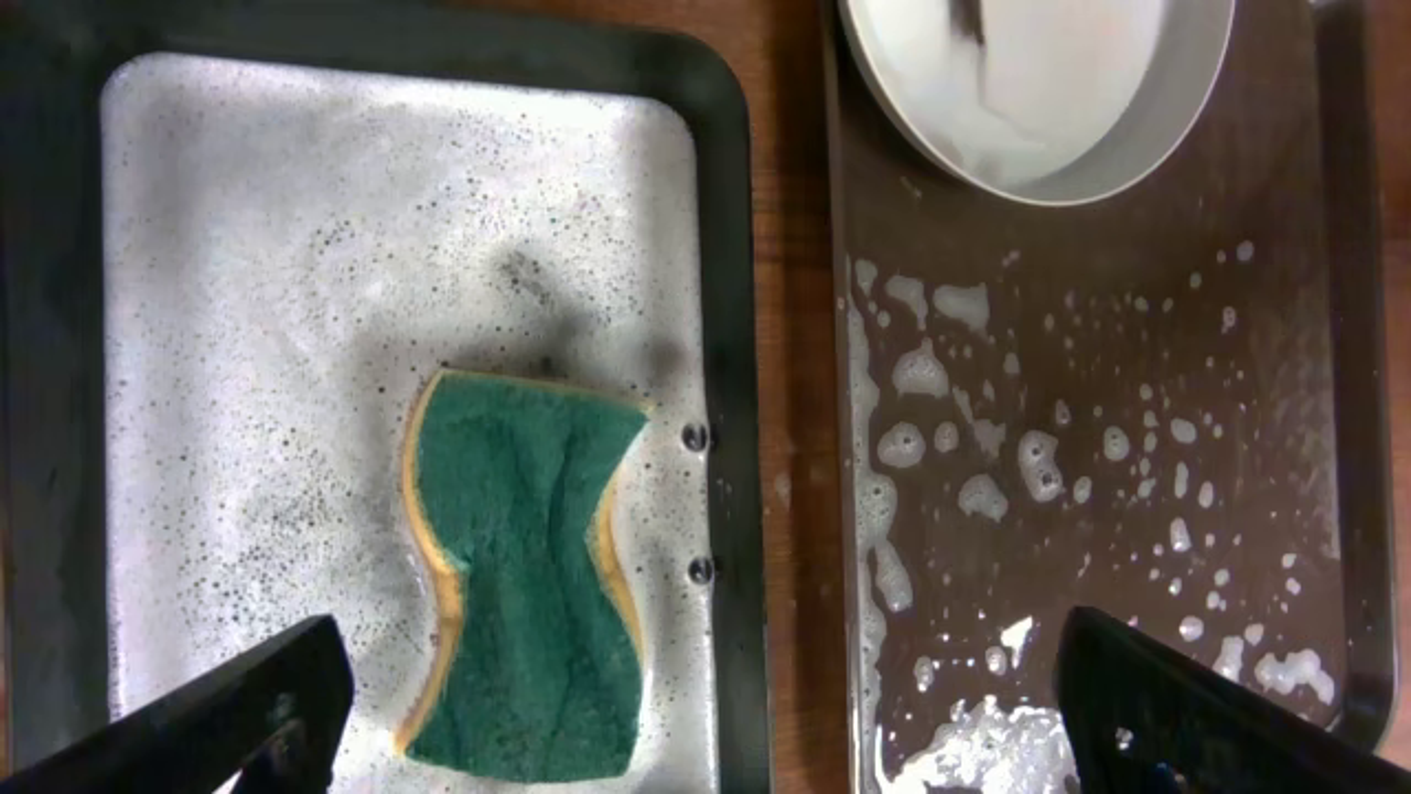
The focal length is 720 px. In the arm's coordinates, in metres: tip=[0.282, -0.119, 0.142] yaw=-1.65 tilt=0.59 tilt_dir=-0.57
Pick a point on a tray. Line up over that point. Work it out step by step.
Tray: pixel (1105, 444)
Where the gripper would land: (579, 532)
Error right in the picture ~ 0.231 m
Error up in the picture ~ 0.027 m
Picture right, in the arm's axes = (cos(yaw), sin(yaw)) = (cos(-1.65), sin(-1.65)) = (-0.079, -0.997)
Picture up, in the arm's axes = (-sin(yaw), cos(yaw)) = (0.997, -0.079)
Move = error right * picture right + error up * picture up = 0.231 * (-0.079, -0.997) + 0.027 * (0.997, -0.079) = (0.009, -0.232) m
Goal = tip + move = (0.282, -0.119) + (0.009, -0.232) = (0.291, -0.351) m
Length of the move = sqrt(0.009**2 + (-0.232)**2) = 0.232 m
Lined up already (within 0.02 m)? 0.232 >= 0.02, so no
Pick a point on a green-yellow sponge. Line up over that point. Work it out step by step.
Green-yellow sponge: pixel (530, 574)
Where the gripper would land: (579, 532)
Error right in the picture ~ -0.015 m
Error up in the picture ~ -0.012 m
Picture right, in the arm's axes = (cos(yaw), sin(yaw)) = (cos(-1.65), sin(-1.65)) = (-0.079, -0.997)
Picture up, in the arm's axes = (-sin(yaw), cos(yaw)) = (0.997, -0.079)
Move = error right * picture right + error up * picture up = -0.015 * (-0.079, -0.997) + (-0.012) * (0.997, -0.079) = (-0.011, 0.016) m
Goal = tip + move = (0.282, -0.119) + (-0.011, 0.016) = (0.271, -0.103) m
Length of the move = sqrt((-0.011)**2 + 0.016**2) = 0.019 m
Lined up already (within 0.02 m)? 0.019 < 0.02, so yes
